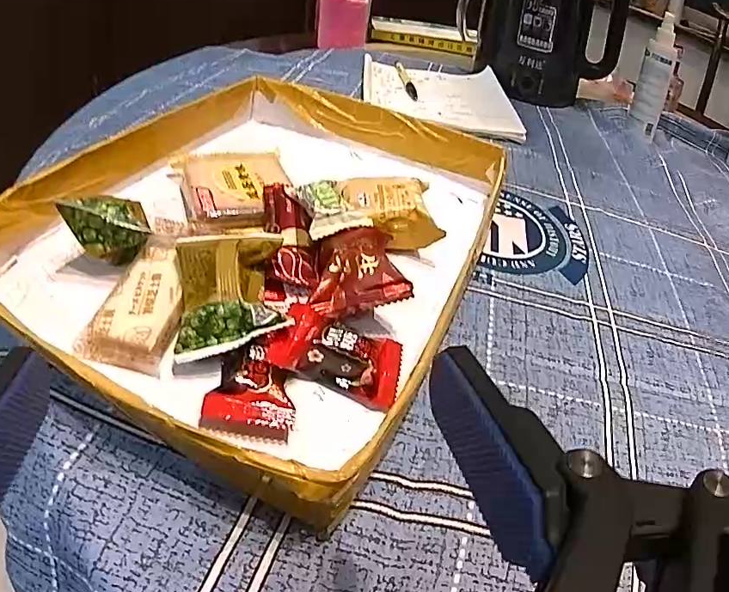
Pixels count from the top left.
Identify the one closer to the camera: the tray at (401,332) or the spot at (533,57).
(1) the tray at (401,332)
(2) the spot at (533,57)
(1)

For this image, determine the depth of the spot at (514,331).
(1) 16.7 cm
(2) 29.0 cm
(2)

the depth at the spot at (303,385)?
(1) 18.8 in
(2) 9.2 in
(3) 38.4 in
(2)

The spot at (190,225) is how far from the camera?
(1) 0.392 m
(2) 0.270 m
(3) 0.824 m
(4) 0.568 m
(2)

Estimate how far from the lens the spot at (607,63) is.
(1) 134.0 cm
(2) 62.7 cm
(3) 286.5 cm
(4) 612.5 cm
(2)

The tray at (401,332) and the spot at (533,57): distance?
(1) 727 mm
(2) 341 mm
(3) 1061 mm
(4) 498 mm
(4)

